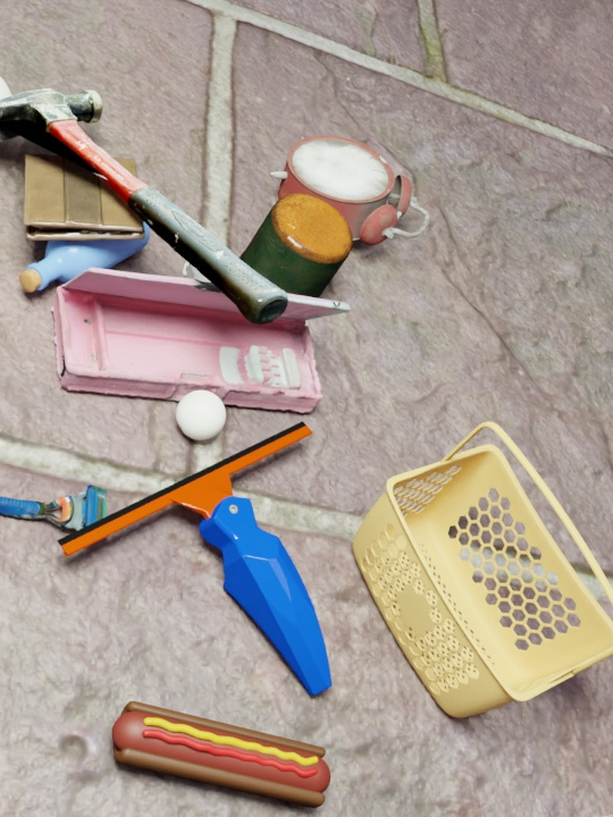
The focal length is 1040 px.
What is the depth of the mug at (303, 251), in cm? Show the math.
Edges: (329, 204), (275, 284)
True size ≈ 9.1 cm
Size in the image = √((329 − 275)² + (284 − 204)²) = 97 px
Distance = focal length × true size / size in the image = 1040 × 9.1 / 97 = 97.6 cm
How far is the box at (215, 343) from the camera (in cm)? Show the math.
Edges: (55, 327), (313, 353)
True size ≈ 21.3 cm
Size in the image = √((313 − 55)² + (353 − 327)²) = 259 px
Distance = focal length × true size / size in the image = 1040 × 21.3 / 259 = 85.5 cm
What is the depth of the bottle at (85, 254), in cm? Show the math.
Edges: (19, 275), (151, 233)
True size ≈ 11.7 cm
Size in the image = √((151 − 19)² + (275 − 233)²) = 139 px
Distance = focal length × true size / size in the image = 1040 × 11.7 / 139 = 87.5 cm
